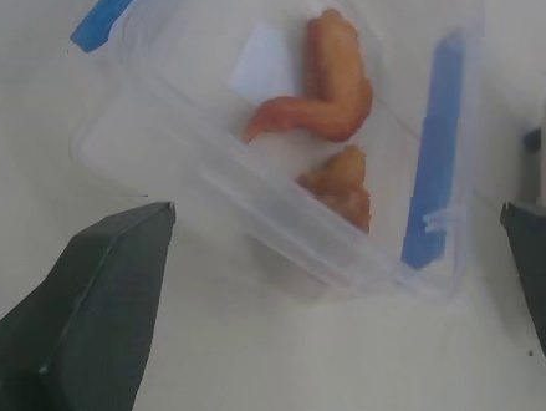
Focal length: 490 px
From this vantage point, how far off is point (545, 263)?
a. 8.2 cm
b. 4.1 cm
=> a
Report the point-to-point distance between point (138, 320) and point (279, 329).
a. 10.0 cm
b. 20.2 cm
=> a
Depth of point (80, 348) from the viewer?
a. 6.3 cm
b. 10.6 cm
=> a
